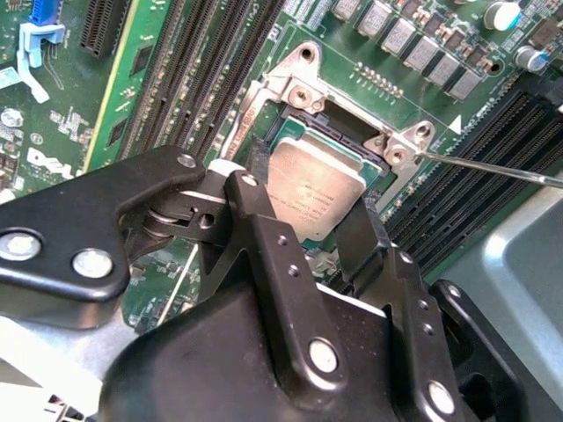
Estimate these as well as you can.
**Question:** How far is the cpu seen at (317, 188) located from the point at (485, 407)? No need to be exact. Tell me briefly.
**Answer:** Straight line: 9 cm.

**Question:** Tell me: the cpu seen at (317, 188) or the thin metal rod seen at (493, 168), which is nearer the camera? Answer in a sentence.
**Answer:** The thin metal rod is closer.

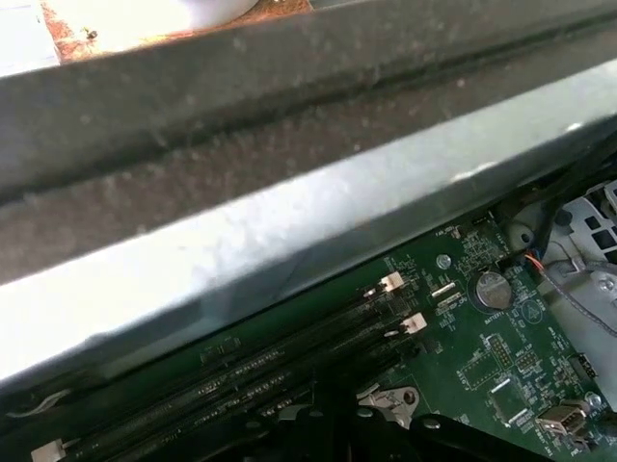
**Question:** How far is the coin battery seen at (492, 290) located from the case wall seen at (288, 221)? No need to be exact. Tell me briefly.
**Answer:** Straight line: 19 cm.

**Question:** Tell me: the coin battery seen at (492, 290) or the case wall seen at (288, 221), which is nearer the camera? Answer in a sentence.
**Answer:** The case wall is closer.

